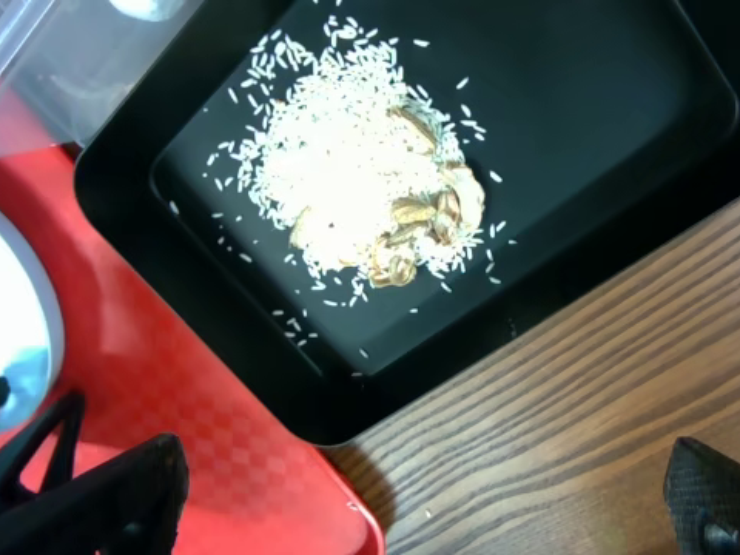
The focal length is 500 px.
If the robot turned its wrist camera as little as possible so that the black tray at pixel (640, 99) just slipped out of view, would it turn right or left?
left

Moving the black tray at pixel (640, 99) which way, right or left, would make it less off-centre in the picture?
left

